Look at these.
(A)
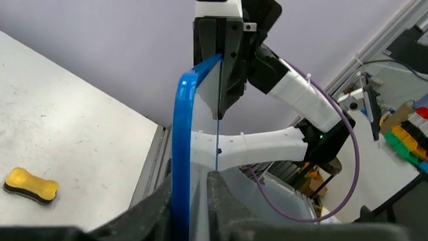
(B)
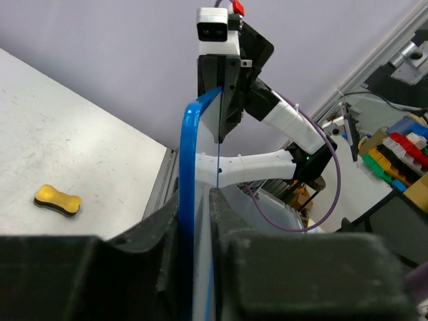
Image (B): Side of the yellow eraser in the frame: left.
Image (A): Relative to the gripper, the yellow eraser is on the left.
